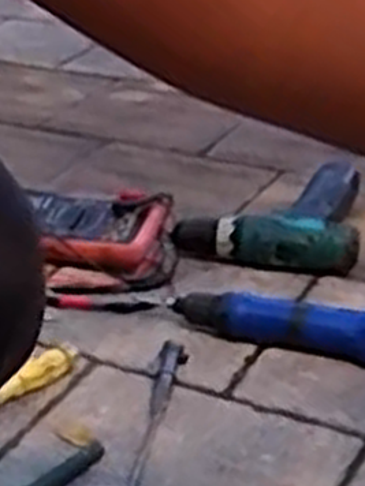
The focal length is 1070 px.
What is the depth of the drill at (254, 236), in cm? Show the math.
Edge pixels: (171, 231), (359, 233)
Physical span ≈ 20.6 cm
Span in the image = sqrt((359 - 171)^2 + (233 - 231)^2) = 188 px
Depth = focal length * physical span / span in the image = 1070 * 20.6 / 188 = 117.2 cm
